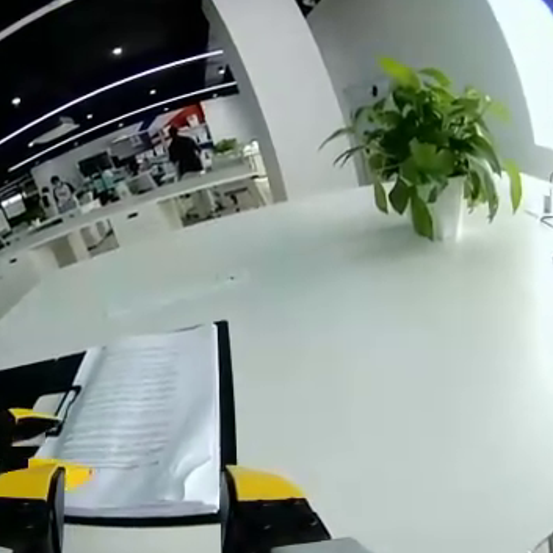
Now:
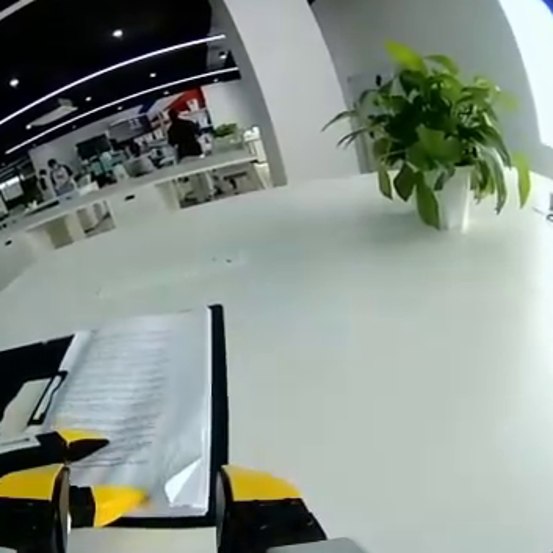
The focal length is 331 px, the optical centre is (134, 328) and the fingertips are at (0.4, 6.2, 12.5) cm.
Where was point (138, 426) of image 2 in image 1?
[150, 433]
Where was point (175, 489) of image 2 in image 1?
[184, 489]
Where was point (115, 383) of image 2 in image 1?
[126, 393]
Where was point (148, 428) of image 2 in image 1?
[159, 435]
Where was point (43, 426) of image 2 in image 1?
[60, 437]
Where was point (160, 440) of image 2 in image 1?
[171, 446]
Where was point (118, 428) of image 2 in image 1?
[130, 434]
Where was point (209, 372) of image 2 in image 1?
[216, 382]
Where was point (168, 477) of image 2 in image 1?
[178, 478]
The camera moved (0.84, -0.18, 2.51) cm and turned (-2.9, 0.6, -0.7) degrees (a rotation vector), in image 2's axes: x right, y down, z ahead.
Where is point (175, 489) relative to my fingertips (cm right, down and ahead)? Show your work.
In image 1: (184, 489)
Lens distortion: too large to triangulate
Estimated depth ~ 22.7 cm
Right of the camera ~ 3.1 cm
Down from the camera ~ 12.2 cm
From the fingertips = (right, down, depth) - fingertips = (3.1, 12.2, 22.7) - (0.4, 6.2, 12.5) = (2.7, 6.0, 10.2) cm
Between the fingers? no
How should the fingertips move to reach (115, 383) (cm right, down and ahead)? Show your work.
In image 1: (126, 393)
Lens distortion: small
Corrected for the turn = (126, 393) rotated by (2.9, -0.6, 0.7) degrees = (122, 376)
Parallax in x = 122 - 115 = 7 px, too small to triangulate
Estimated depth ~ 37.7 cm
Right of the camera = (x - centre x) * depth / focal length = (115 - 134) * 37.7 / 331 = -2.2 cm
Down from the camera = (y - centre y) * depth / focal length = (383 - 328) * 37.7 / 331 = 6.3 cm
From the fingertips = (right, down, depth) - fingertips = (-2.2, 6.3, 37.7) - (0.4, 6.2, 12.5) = (-2.6, 0.1, 25.2) cm
Between the fingers? no
